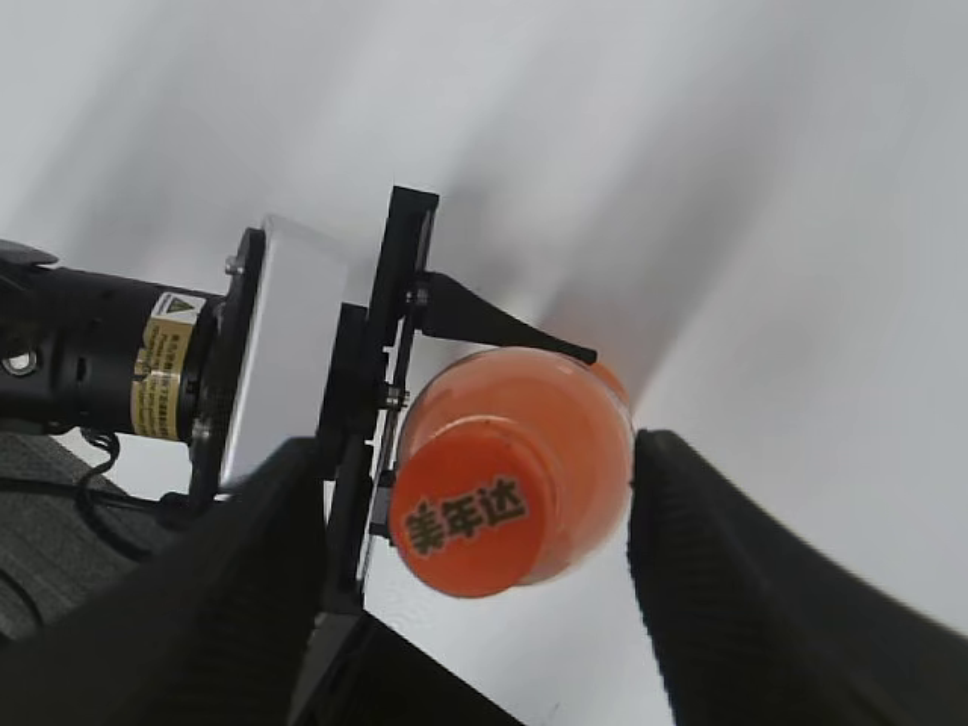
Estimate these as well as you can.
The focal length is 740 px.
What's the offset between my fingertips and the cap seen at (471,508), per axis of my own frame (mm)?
2 mm to the left, then 8 mm down, then 6 mm forward

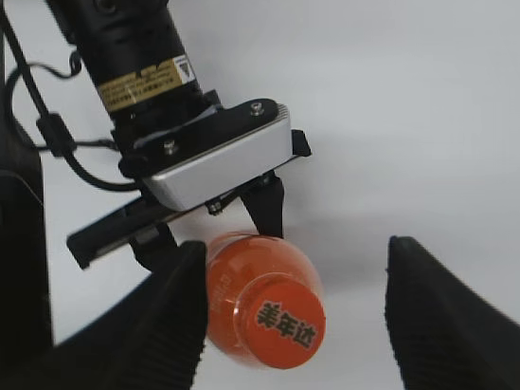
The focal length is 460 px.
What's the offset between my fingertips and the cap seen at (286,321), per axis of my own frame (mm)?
5 mm to the left, then 38 mm down, then 26 mm forward

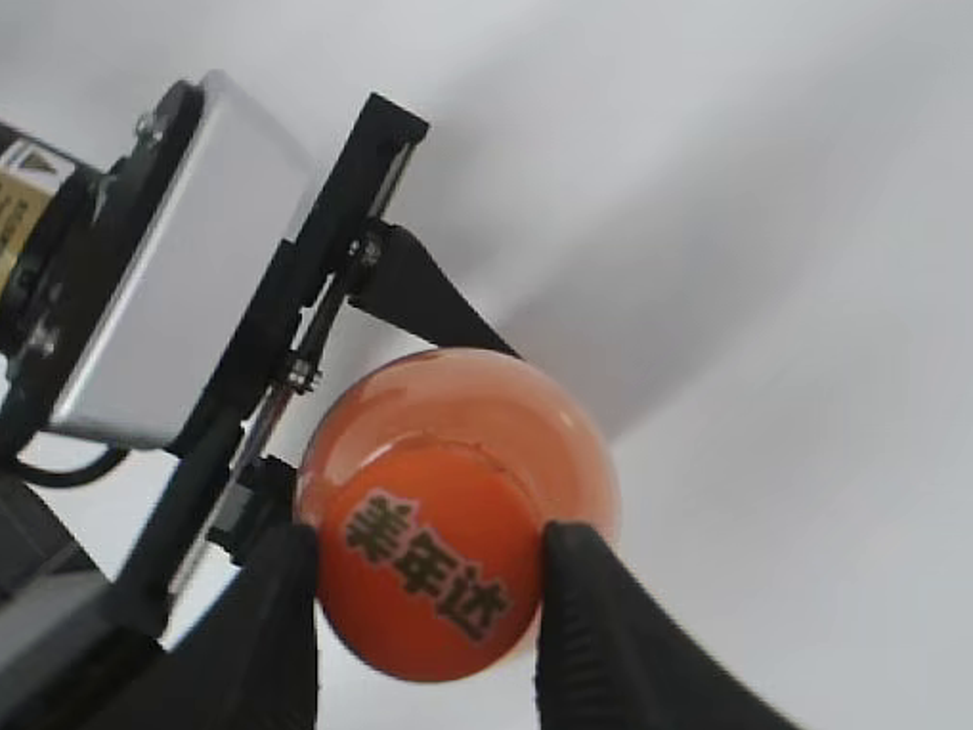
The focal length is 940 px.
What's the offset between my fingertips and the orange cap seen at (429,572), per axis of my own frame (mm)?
1 mm to the left, then 8 mm up, then 6 mm back

